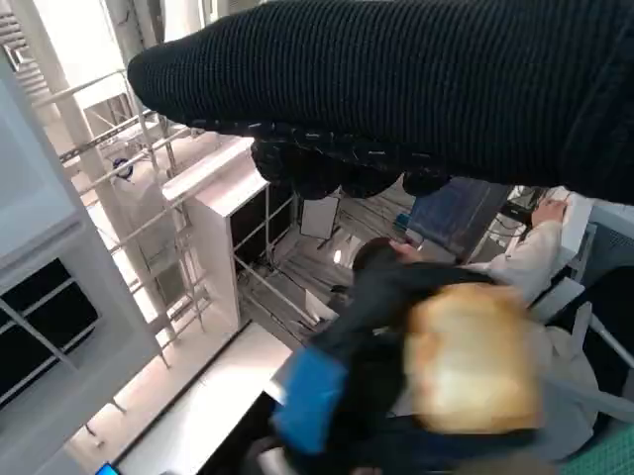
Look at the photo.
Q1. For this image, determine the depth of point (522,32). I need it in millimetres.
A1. Around 61 mm.

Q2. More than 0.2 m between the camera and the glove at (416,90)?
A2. No.

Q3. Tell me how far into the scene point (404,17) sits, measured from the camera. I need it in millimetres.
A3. Around 68 mm.

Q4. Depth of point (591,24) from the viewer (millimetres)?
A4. Approximately 56 mm.

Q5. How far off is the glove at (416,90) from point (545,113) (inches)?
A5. They're about 0.8 in apart.

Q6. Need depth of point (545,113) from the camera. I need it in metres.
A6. 0.063 m or so.

